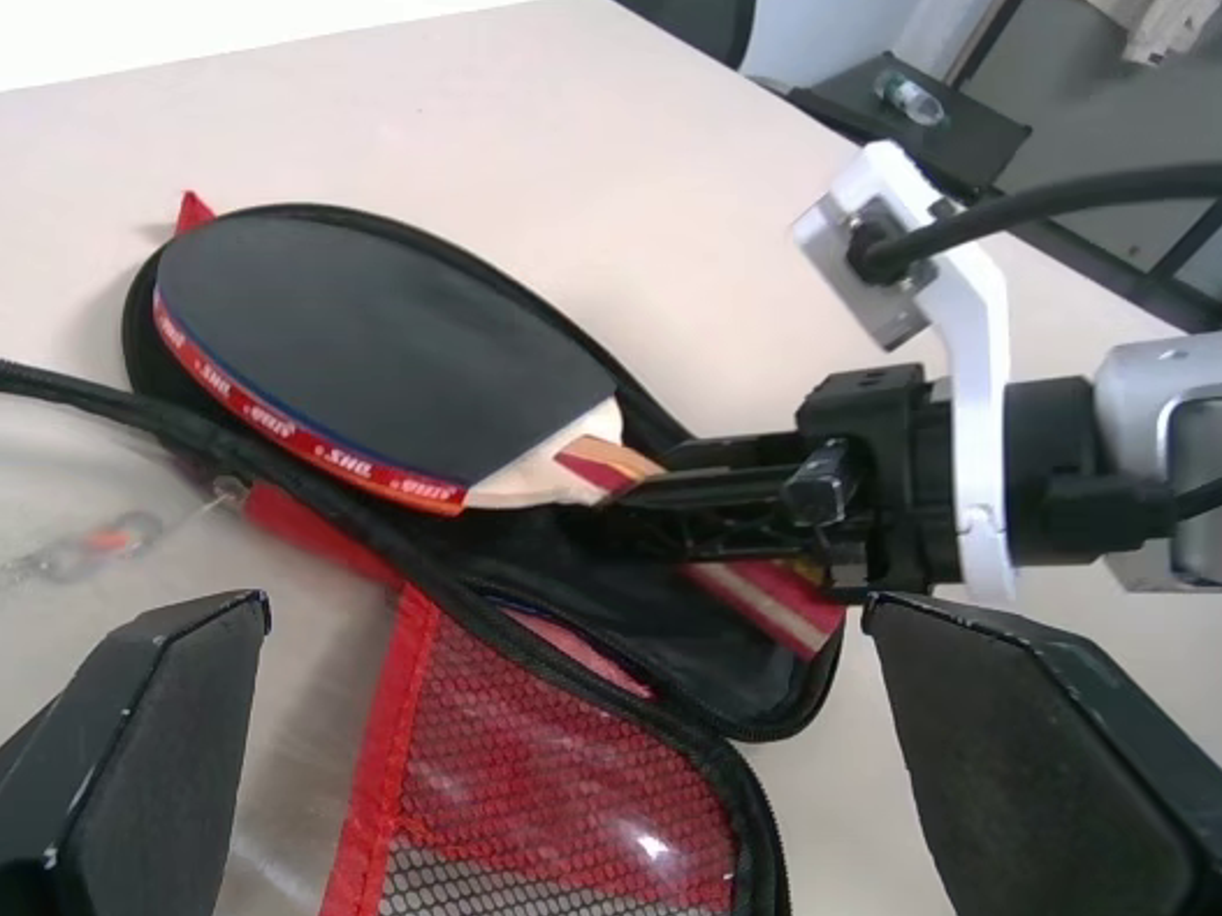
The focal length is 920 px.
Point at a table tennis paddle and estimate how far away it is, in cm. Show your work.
Location: (504, 418)
Endpoints: (185, 233), (599, 499)
Apparent span = √((599 - 185)² + (499 - 233)²) = 492 px
Actual span ≈ 15.4 cm
Depth = focal length · actual span / apparent span = 920 · 15.4 / 492 = 28.8 cm
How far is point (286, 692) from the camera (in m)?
0.214
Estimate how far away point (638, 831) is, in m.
0.215
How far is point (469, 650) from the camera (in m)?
0.229
